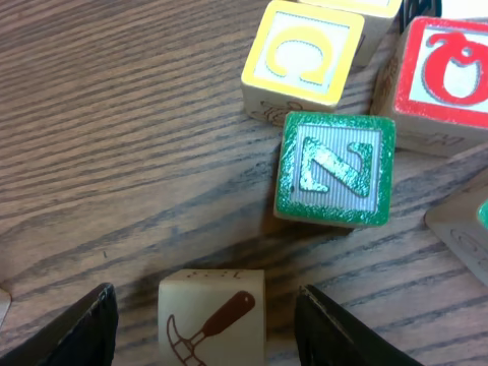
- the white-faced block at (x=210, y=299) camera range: 9.2 centimetres
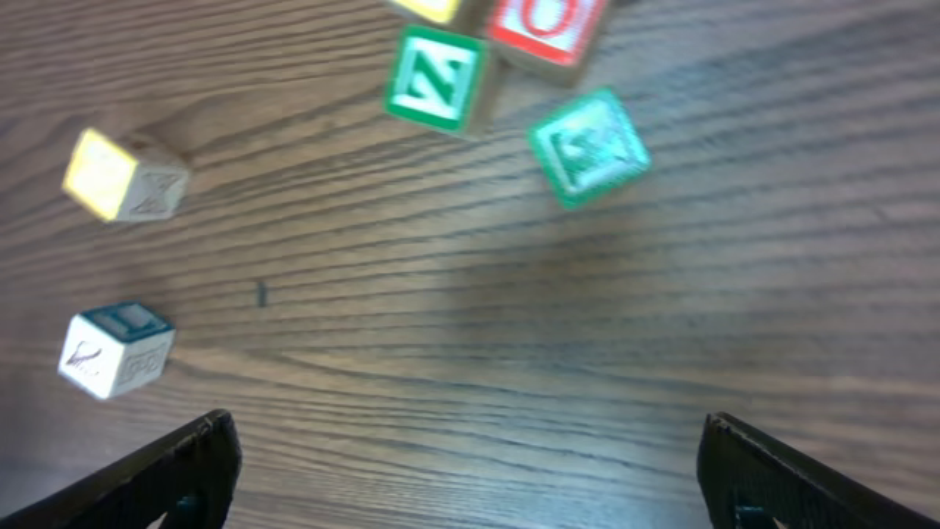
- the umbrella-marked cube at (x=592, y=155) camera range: 14.3 centimetres
